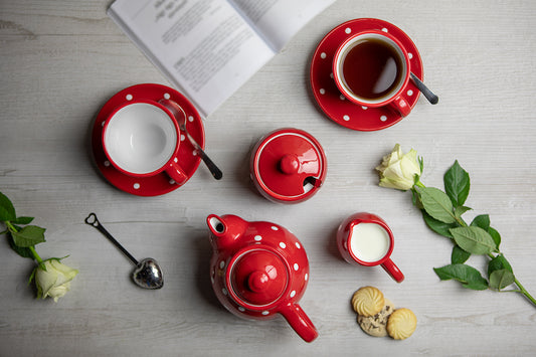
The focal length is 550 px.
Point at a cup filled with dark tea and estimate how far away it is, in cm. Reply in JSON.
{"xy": [373, 70], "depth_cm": 76.0}
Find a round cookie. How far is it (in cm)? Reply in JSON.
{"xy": [376, 321], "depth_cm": 78.4}
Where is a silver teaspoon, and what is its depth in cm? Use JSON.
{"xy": [197, 147], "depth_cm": 75.2}
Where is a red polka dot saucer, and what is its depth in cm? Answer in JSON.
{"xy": [331, 90], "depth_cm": 77.4}
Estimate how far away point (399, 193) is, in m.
0.794
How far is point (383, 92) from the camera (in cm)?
75.7
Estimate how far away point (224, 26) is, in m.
0.778
